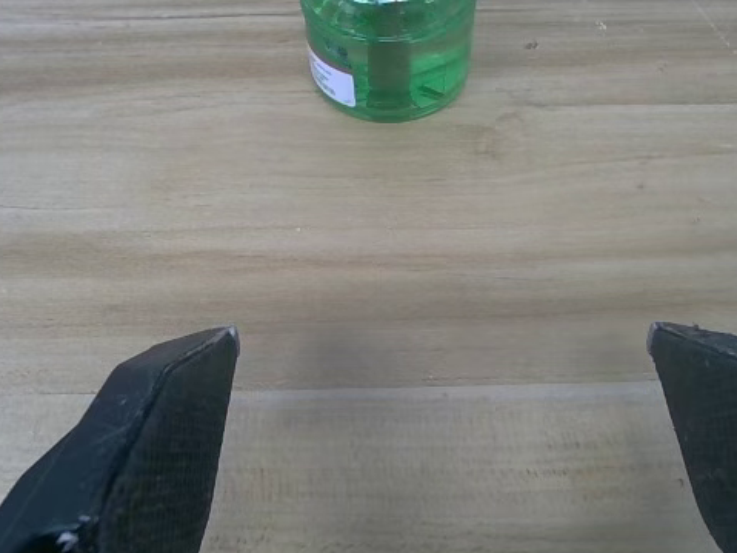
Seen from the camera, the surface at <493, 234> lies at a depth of 141 millimeters.
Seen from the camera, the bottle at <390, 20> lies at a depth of 138 millimeters.
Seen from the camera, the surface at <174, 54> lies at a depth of 179 millimeters.
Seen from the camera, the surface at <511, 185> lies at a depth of 147 millimeters.
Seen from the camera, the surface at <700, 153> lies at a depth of 149 millimeters.
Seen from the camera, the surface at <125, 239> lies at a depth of 147 millimeters.
